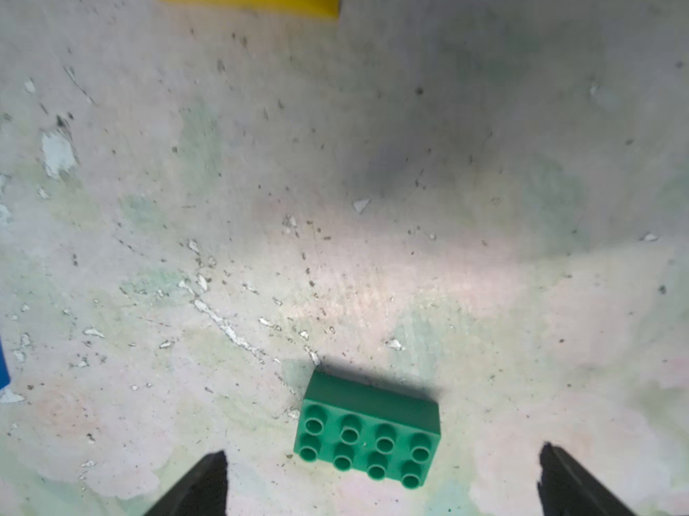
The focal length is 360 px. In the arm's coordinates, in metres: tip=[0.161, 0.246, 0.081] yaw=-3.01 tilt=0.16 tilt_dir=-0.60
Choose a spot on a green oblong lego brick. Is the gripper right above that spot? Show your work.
Green oblong lego brick: pixel (369, 437)
Spot straight below the gripper: (396, 320)
Gap right in the picture ~ -0.010 m
Gap up in the picture ~ -0.048 m
Picture right, in the arm's axes = (cos(yaw), sin(yaw)) = (cos(-3.01), sin(-3.01)) = (-0.991, -0.131)
Picture up, in the arm's axes = (-sin(yaw), cos(yaw)) = (0.131, -0.991)
Move = gap right * picture right + gap up * picture up = -0.010 * (-0.991, -0.131) + (-0.048) * (0.131, -0.991) = (0.004, 0.049) m
Goal = tip + move = (0.161, 0.246) + (0.004, 0.049) = (0.165, 0.295) m
Length of the move = sqrt(0.004**2 + 0.049**2) = 0.049 m
Lined up (within 0.02 m)? 0.049 >= 0.02, so no
